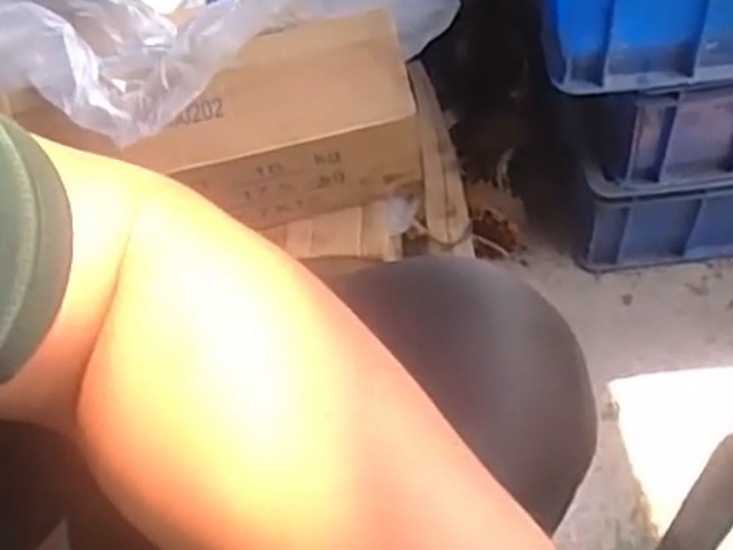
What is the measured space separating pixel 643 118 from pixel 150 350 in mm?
526

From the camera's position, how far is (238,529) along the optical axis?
0.31 meters

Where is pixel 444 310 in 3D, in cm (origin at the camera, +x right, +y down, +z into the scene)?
(3.5, 1.5, 42.3)

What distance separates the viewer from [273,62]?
0.76 metres

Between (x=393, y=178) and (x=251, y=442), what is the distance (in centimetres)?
55.0

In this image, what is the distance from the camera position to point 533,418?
1.359 feet

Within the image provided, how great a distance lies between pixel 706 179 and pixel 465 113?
0.820 ft

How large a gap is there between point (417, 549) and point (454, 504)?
19 millimetres

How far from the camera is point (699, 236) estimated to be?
0.91 metres

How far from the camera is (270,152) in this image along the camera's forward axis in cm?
79.4

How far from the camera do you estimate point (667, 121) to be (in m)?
0.76

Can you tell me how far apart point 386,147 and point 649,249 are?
30.1 centimetres

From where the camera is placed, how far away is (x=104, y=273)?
0.35 metres

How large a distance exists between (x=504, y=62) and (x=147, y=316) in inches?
29.82

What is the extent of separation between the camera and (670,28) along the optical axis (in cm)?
65.6

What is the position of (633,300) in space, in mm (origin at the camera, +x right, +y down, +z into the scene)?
(263, 23, 926)

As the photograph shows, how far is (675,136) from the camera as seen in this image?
78.5 centimetres

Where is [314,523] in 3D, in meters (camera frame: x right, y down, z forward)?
(-0.015, 0.074, 0.301)
